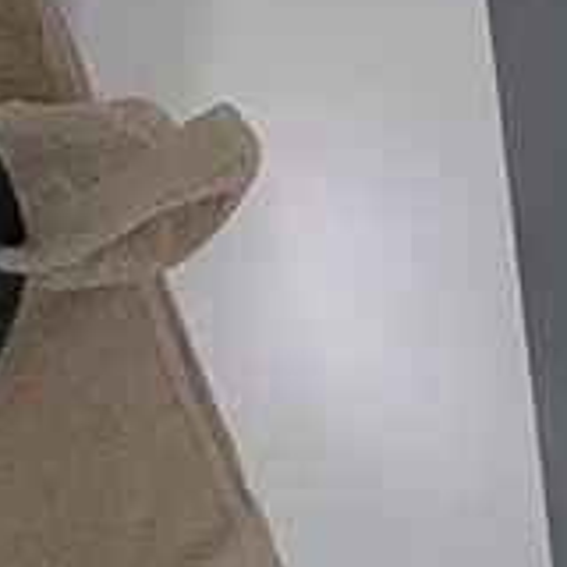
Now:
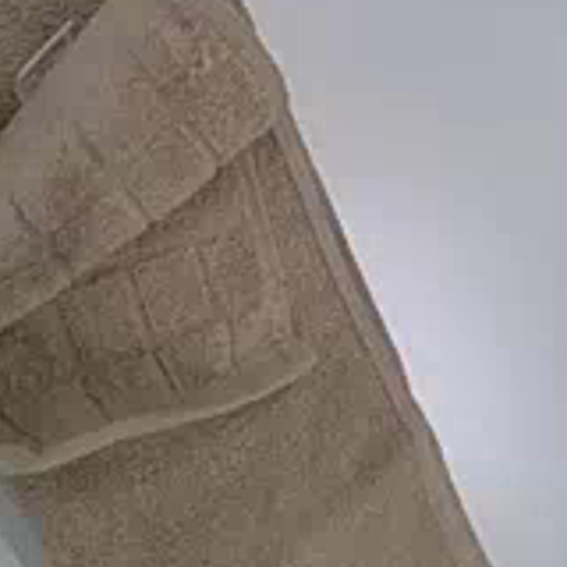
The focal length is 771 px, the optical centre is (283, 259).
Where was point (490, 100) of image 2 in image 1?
[362, 219]
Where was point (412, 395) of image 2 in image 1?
[246, 489]
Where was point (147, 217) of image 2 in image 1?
moved
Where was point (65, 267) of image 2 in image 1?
moved
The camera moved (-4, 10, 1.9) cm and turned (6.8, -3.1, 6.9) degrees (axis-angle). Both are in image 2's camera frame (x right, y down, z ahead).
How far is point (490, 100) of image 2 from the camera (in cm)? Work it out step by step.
In image 1: (362, 219)
Lens distortion: small
Corrected for the turn = (362, 219) rotated by (-6.8, 3.1, -6.9) degrees = (404, 299)
Parallax in y = 299 - 100 = 199 px
Pixels from centre = 299 - 259 = 40 px
Depth = (focal length * move down - pixels from centre * move ahead) / parallax = (771 * 10 - 40 * 1.9) / 199 = (7710 - 76) / 199 = 7634 / 199 = 38.4 cm
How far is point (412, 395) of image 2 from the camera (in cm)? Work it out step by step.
In image 1: (246, 489)
Lens distortion: small
Corrected for the turn = (246, 489) rotated by (-6.8, 3.1, -6.9) degrees = (322, 593)
Parallax in y = 593 - 395 = 198 px
Pixels from centre = 593 - 259 = 334 px
Depth = (focal length * move down - pixels from centre * move ahead) / parallax = (771 * 10 - 334 * 1.9) / 198 = (7710 - 634.6) / 198 = 7075.4 / 198 = 35.7 cm
